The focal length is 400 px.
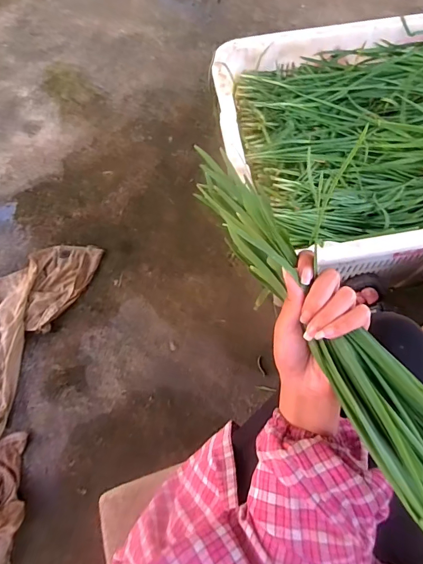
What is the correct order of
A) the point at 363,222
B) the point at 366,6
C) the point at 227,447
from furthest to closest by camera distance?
the point at 366,6 → the point at 363,222 → the point at 227,447

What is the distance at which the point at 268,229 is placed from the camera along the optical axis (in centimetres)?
29.9

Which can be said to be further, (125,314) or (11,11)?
(11,11)

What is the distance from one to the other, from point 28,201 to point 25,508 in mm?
630

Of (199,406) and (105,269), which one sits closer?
(199,406)

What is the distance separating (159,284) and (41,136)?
0.536 meters

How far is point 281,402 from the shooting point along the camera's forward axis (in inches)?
13.08

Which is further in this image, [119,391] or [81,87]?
[81,87]

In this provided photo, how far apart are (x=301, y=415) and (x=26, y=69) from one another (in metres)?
1.245

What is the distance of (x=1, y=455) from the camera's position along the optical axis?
81.4 centimetres

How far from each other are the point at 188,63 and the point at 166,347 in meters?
0.814

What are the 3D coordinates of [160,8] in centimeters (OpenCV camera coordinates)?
(-16.2, -87.7, 121.2)

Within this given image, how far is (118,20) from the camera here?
121.4 centimetres

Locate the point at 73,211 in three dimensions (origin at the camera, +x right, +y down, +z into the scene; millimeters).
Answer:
(-323, -175, 993)

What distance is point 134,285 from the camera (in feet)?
3.026

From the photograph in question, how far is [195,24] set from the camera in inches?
45.76

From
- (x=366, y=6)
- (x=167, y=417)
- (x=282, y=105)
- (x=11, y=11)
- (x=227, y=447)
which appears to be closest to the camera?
(x=227, y=447)

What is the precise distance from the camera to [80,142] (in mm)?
1068

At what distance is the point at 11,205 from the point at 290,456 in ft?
3.074

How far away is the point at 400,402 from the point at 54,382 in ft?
2.455

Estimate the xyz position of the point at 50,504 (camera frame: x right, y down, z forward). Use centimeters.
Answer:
(-26.8, 37.6, 78.5)

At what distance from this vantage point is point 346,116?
2.217ft

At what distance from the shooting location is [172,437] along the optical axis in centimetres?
81.2
